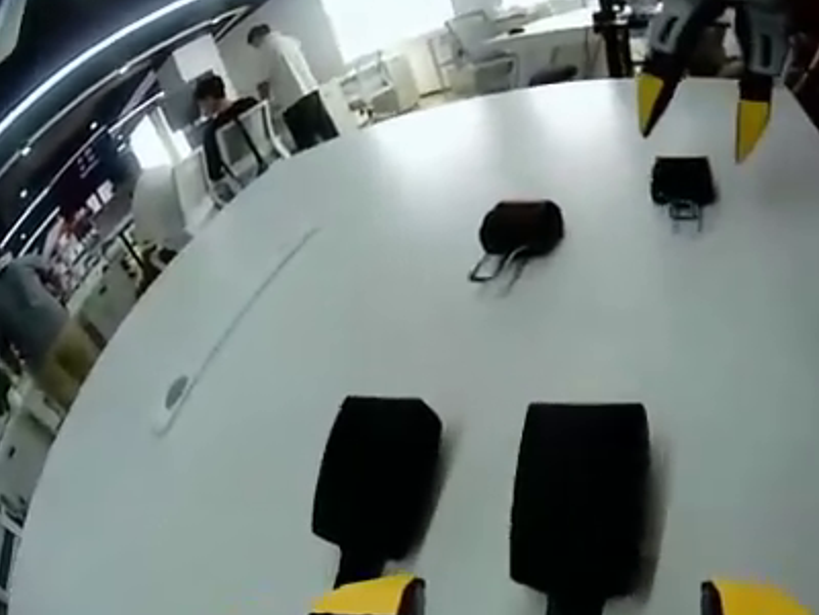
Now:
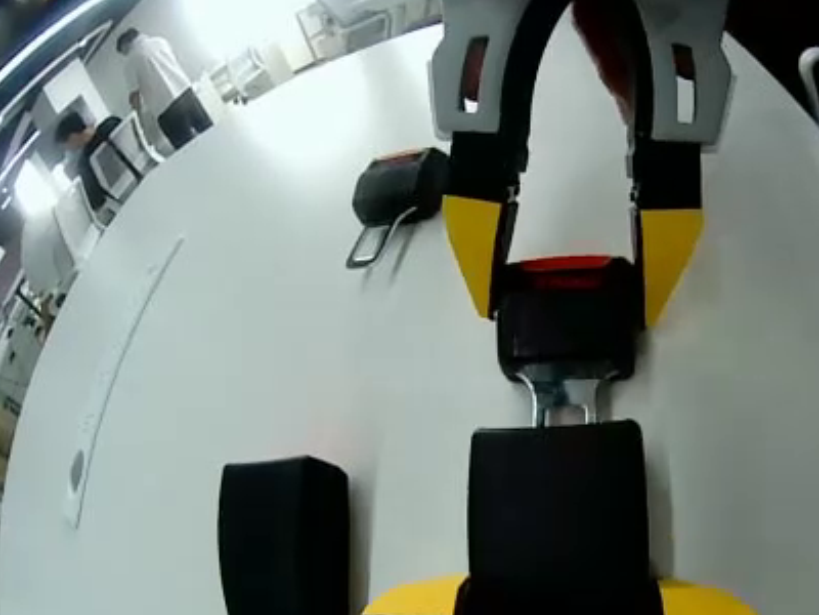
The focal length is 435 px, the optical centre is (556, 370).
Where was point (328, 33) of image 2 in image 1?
[457, 64]
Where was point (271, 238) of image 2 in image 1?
[402, 247]
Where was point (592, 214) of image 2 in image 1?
[663, 271]
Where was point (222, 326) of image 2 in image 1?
[350, 307]
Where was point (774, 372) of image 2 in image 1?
[779, 407]
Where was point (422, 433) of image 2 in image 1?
[505, 408]
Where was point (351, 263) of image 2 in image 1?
[472, 277]
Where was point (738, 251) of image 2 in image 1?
[771, 313]
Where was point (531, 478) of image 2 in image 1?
[576, 435]
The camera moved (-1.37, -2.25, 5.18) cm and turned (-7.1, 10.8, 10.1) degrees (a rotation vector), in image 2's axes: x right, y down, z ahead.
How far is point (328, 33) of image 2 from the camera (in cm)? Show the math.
Same point in image 1: (457, 64)
Lens distortion: too large to triangulate
Estimated depth ≈ 269.8 cm
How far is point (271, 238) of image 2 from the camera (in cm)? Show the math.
Same point in image 1: (402, 247)
Lens distortion: too large to triangulate
Estimated depth ≈ 23.4 cm
